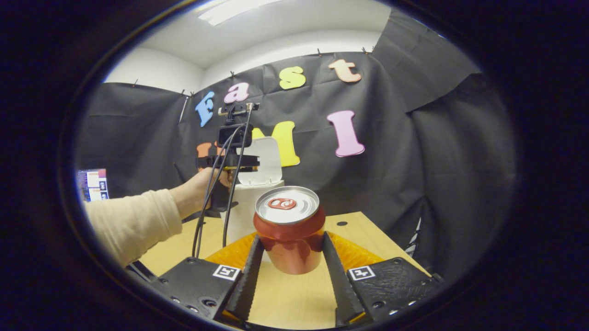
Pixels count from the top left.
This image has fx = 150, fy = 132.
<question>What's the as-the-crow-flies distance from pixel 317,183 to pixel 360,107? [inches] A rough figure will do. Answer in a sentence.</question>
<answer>Measured in 3D, the distance from pixel 317,183 to pixel 360,107 is 22 in.</answer>
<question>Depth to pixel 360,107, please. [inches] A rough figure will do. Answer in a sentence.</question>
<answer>Pixel 360,107 appears at a camera distance of 28 in.</answer>
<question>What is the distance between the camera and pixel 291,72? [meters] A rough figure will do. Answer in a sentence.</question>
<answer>Looking through the camera, pixel 291,72 is about 0.86 m away.</answer>
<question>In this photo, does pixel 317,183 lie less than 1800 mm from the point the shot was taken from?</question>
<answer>yes</answer>
